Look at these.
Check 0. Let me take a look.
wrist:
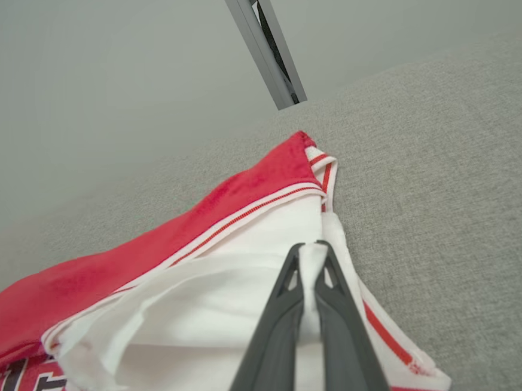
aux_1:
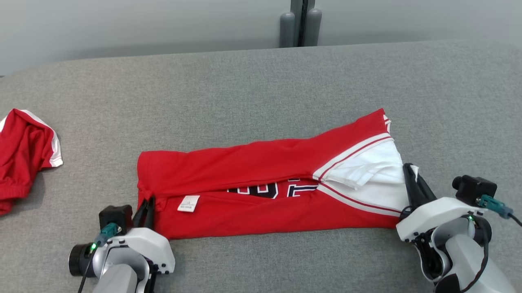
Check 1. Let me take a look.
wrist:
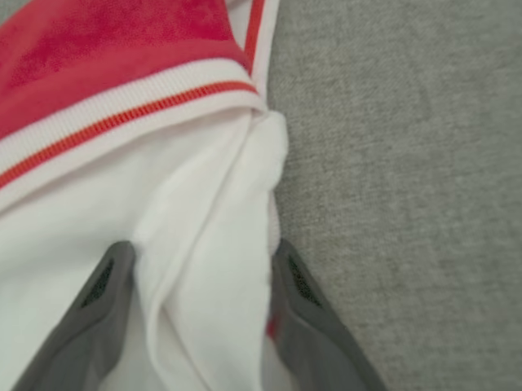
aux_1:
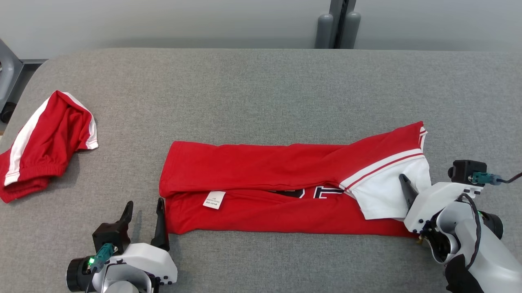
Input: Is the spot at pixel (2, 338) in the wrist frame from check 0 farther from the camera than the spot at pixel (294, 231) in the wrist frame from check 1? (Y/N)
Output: Y
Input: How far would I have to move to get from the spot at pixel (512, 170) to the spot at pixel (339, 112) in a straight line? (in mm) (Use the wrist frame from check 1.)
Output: About 38 millimetres
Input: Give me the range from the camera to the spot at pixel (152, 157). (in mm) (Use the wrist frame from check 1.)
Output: About 97 millimetres
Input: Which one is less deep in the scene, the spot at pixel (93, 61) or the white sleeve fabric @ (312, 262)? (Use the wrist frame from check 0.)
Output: The white sleeve fabric @ (312, 262)
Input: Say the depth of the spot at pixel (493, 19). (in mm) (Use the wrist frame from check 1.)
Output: About 112 millimetres
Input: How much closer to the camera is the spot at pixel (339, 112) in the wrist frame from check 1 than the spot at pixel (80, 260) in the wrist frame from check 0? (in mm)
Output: 118 millimetres
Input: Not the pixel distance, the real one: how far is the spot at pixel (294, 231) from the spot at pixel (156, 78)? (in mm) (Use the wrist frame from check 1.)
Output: About 49 millimetres
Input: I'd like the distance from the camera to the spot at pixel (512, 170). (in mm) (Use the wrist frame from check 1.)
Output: About 95 millimetres
